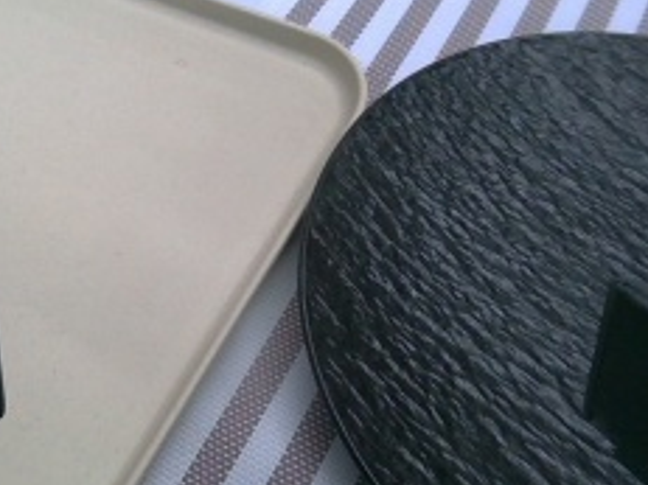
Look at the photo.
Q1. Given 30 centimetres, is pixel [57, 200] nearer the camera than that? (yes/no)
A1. yes

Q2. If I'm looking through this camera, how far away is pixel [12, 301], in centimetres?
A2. 20.2 centimetres

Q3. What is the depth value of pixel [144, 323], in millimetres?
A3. 202 millimetres

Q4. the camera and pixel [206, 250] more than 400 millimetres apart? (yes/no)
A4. no

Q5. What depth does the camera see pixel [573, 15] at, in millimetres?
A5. 288 millimetres

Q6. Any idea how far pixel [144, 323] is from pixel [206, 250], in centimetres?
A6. 3.5 centimetres

